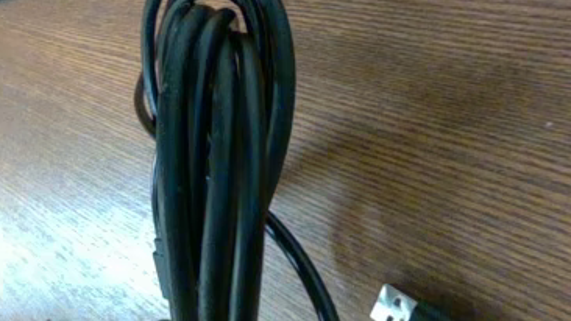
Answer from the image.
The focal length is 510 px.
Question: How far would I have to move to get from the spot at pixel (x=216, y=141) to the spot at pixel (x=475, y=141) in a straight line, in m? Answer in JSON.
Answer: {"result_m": 0.10}

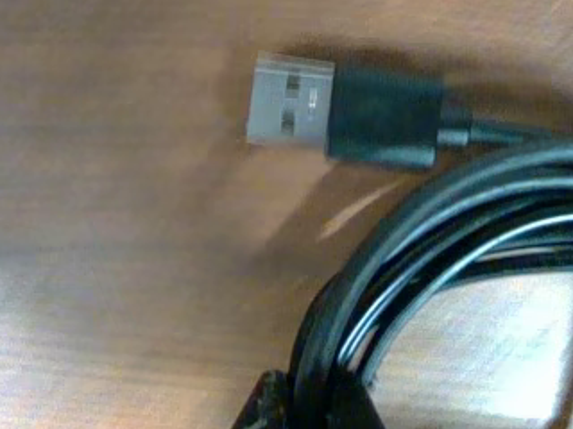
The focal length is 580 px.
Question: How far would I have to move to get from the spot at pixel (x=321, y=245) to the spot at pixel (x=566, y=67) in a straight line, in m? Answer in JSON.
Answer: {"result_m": 0.05}

